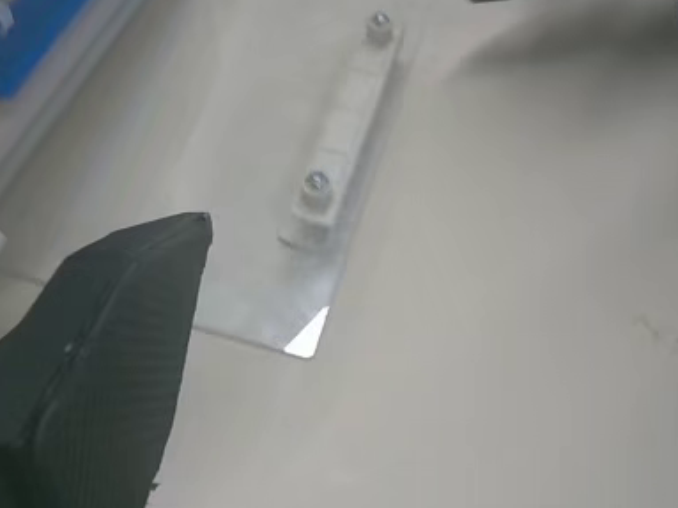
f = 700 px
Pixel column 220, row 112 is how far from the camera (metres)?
about 0.307 metres

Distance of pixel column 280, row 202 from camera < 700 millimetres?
yes

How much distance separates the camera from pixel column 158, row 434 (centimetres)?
about 8.6 centimetres

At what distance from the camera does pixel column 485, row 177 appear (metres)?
about 0.294 metres

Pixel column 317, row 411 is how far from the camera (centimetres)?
about 24.6 centimetres

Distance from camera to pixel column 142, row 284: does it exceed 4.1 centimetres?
yes

